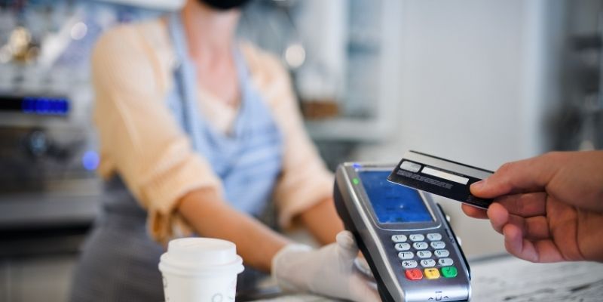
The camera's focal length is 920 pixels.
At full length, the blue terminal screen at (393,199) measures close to 7.2 cm.
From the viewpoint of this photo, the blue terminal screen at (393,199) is 75.3 cm away.
